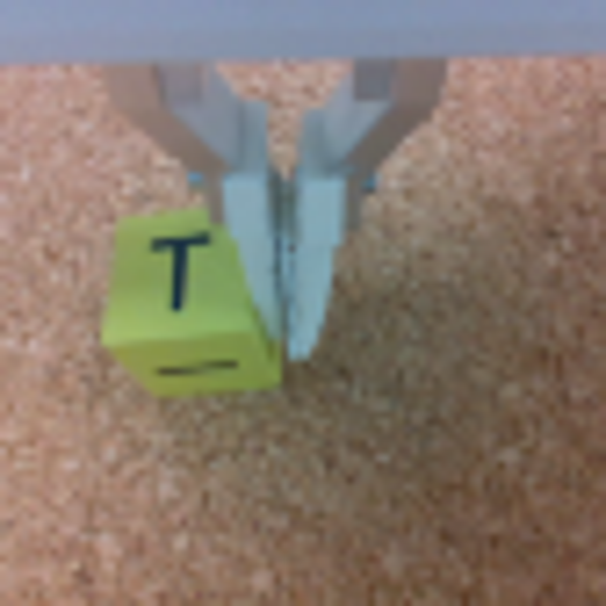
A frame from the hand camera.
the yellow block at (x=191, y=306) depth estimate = 0.174 meters
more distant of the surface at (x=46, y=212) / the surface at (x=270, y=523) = the surface at (x=46, y=212)
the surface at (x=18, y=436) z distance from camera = 0.197 meters
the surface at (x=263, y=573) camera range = 0.173 meters
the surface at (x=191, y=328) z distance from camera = 0.157 meters
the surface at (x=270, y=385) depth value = 0.192 meters
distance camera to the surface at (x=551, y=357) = 0.187 meters
